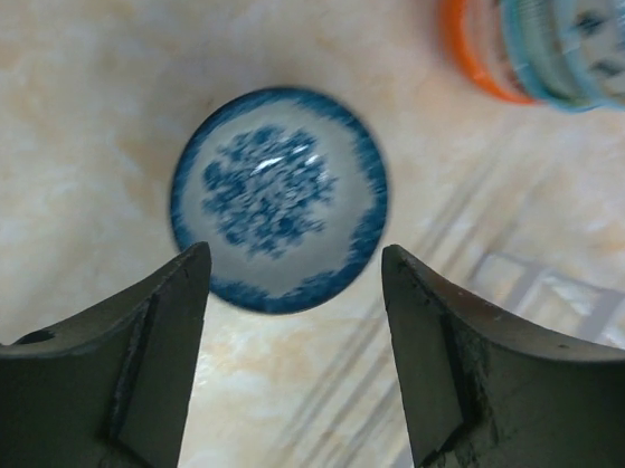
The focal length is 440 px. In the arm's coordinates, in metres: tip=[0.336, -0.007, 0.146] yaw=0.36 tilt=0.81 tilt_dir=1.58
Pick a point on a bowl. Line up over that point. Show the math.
Bowl: at (280, 183)
Spot straight below the gripper: (231, 211)
Error right in the picture: about 0.031 m
Error up in the picture: about 0.015 m
Picture right, in the arm's axes = (cos(yaw), sin(yaw)) = (cos(0.36), sin(0.36)) = (0.936, 0.352)
Picture up, in the arm's axes = (-sin(yaw), cos(yaw)) = (-0.352, 0.936)
Move = error right * picture right + error up * picture up = 0.031 * (0.936, 0.352) + 0.015 * (-0.352, 0.936) = (0.024, 0.025) m
New position = tip + move = (0.336, -0.007) + (0.024, 0.025) = (0.360, 0.018) m
Length of the move = sqrt(0.024^2 + 0.025^2) = 0.035 m
Lined up before moving (within 0.02 m)? 0.035 >= 0.02, so no
